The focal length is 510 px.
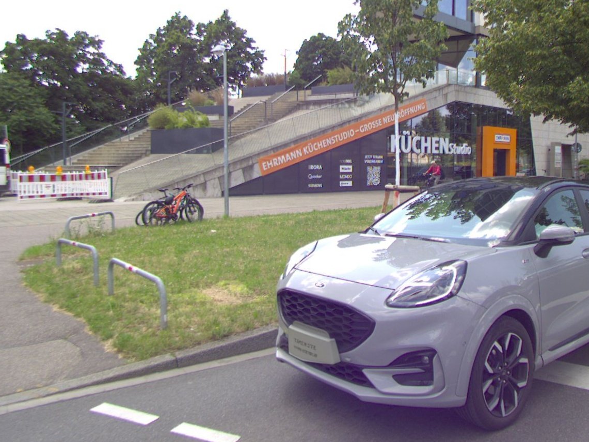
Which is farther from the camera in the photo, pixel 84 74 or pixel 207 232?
pixel 84 74

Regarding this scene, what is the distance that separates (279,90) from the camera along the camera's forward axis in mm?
37262

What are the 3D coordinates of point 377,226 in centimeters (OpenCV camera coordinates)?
(75, 5, 454)

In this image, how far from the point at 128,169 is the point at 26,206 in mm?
6788

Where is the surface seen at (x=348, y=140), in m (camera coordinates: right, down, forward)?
(2.83, -4.03, 26.09)

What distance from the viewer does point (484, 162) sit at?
33.3 meters

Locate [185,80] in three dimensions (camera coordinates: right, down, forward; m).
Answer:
(-10.25, -12.74, 48.29)

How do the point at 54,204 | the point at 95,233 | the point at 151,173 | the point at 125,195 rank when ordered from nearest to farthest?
the point at 95,233 < the point at 54,204 < the point at 125,195 < the point at 151,173

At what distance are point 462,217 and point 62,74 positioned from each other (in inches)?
1722

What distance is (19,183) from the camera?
63.4 ft

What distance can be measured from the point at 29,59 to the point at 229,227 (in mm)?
37311

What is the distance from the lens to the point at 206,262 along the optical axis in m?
8.00

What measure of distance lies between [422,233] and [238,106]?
110ft

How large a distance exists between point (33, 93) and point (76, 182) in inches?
966

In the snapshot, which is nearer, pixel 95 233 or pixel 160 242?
pixel 160 242

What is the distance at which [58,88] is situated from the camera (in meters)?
42.5

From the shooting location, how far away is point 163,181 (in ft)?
71.5

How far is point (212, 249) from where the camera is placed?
29.3 ft

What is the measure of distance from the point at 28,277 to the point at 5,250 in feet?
9.44

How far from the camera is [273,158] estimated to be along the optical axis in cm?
2355

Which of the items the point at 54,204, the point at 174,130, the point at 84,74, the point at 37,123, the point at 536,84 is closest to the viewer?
the point at 536,84

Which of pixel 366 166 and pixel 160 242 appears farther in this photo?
pixel 366 166

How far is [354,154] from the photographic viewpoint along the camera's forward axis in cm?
2645
